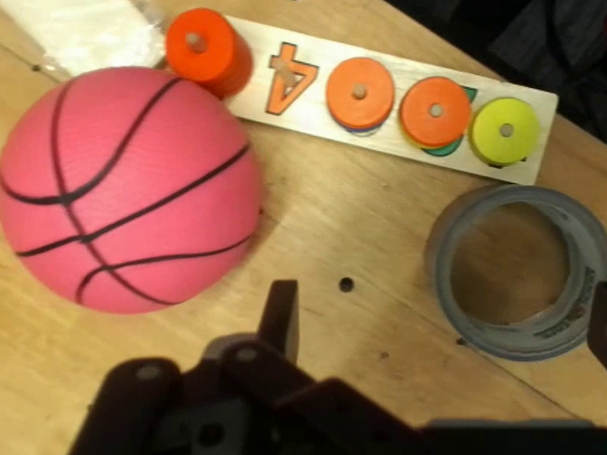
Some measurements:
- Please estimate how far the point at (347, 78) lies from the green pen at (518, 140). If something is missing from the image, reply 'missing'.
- missing
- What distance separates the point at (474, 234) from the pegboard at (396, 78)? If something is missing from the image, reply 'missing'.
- I get 4.0 in.
